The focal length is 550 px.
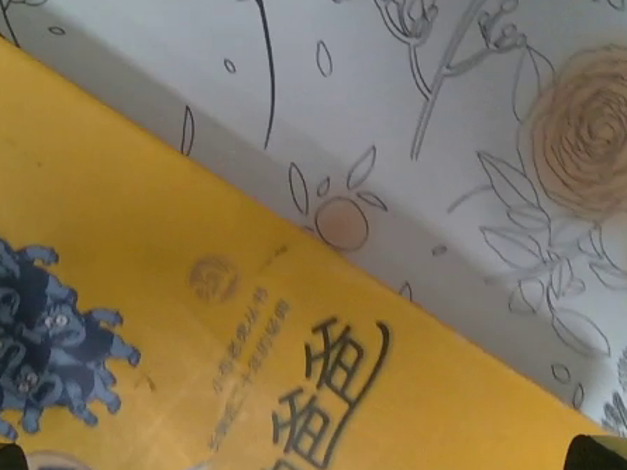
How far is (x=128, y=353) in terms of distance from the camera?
4.13 inches

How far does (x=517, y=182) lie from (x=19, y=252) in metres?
0.108

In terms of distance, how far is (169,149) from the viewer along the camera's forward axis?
0.333 ft

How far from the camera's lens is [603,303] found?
0.140 metres

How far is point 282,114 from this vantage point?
118 mm

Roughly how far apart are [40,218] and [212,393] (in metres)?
0.047

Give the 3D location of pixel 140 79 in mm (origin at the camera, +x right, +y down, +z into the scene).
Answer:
(-35, -32, 112)

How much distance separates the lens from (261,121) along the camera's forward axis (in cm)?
11.7

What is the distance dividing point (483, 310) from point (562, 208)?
0.030 metres

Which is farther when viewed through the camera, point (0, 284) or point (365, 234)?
point (365, 234)

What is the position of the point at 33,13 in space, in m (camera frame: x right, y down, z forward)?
(-0.055, -0.043, 0.106)

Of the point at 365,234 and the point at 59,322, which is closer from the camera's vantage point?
the point at 59,322

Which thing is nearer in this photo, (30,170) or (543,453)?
(30,170)

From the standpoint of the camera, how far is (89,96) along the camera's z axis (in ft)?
0.323

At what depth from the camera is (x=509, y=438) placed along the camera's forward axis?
0.120 metres

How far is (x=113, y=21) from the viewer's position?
109 mm

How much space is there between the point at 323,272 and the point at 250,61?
0.046 meters

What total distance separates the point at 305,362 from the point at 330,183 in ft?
0.129

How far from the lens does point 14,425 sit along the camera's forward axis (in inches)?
4.07

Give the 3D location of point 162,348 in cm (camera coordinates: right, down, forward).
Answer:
(-3.0, 2.2, 10.6)

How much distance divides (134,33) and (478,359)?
9.7 centimetres
